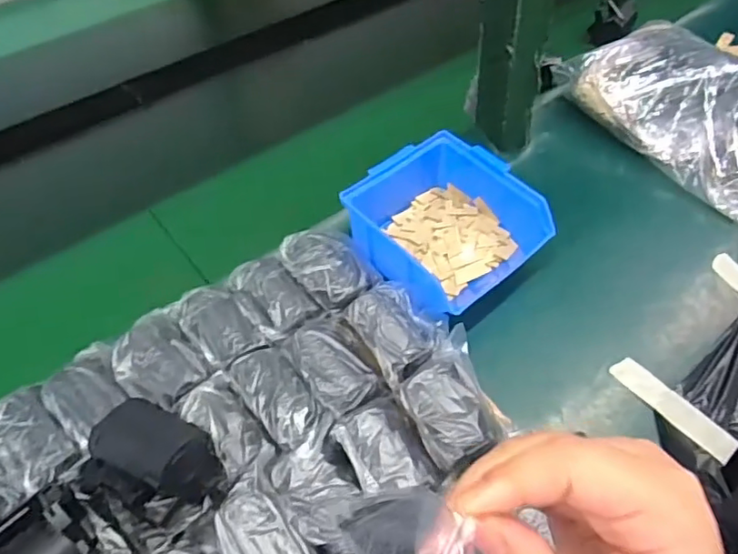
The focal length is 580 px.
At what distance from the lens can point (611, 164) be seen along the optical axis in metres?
0.582

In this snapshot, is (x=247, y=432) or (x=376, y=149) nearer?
(x=247, y=432)

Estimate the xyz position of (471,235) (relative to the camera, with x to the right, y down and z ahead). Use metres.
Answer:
(0.090, -0.037, 0.501)

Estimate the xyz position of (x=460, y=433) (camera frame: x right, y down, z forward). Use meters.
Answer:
(0.059, 0.098, 0.366)

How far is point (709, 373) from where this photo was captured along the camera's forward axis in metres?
0.428

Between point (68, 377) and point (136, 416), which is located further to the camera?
point (68, 377)

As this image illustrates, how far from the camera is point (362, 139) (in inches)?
24.21

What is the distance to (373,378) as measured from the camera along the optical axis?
1.313 feet

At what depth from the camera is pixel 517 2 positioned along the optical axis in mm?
450

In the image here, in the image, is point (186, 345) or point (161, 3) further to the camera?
point (161, 3)

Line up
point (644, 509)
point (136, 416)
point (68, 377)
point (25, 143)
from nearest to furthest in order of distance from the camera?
point (644, 509), point (136, 416), point (68, 377), point (25, 143)

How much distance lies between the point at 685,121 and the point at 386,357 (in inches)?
15.09

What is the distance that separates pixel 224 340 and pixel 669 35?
541mm

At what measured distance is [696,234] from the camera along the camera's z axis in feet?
1.697

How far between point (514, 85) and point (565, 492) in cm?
42.4

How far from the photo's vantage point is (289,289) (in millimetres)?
442

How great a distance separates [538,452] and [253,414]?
0.249 meters

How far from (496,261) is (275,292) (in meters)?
0.186

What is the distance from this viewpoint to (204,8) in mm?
1028

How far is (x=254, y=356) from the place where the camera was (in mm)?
407

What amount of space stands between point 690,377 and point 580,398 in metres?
0.090

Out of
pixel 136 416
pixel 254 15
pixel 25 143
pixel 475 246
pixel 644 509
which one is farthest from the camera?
pixel 254 15

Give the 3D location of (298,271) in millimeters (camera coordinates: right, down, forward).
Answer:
(-52, -4, 454)
